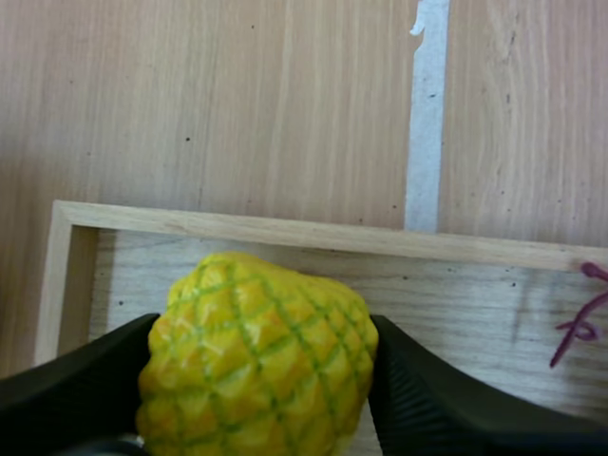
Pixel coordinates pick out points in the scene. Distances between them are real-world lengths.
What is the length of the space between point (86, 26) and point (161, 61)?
38mm

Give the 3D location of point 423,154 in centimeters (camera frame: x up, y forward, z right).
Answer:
(2.9, 13.9, 4.4)

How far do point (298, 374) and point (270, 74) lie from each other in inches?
4.62

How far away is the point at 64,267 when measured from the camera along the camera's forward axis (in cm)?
12.8

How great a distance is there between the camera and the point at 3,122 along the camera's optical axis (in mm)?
159

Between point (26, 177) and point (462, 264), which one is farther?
point (26, 177)

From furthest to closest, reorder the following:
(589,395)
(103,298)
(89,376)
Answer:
1. (103,298)
2. (589,395)
3. (89,376)

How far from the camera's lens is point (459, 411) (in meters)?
0.060

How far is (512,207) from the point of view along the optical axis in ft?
0.441

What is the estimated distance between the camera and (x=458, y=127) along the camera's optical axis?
0.138 metres

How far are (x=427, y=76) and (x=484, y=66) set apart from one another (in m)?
0.021

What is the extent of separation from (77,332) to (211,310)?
0.087m

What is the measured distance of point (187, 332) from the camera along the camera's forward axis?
8.0 cm

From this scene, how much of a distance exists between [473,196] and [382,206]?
34 mm

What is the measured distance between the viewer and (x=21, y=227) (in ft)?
0.512

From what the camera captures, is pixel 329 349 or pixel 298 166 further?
pixel 298 166

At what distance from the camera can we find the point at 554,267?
11.0 centimetres

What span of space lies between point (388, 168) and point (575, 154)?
67 millimetres

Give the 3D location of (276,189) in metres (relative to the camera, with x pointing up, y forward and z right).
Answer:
(0.017, 0.145, -0.012)

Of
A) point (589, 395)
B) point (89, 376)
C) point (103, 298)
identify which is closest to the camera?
point (89, 376)

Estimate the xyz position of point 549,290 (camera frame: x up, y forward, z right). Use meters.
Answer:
(-0.020, 0.123, 0.082)

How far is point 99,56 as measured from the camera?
0.510ft
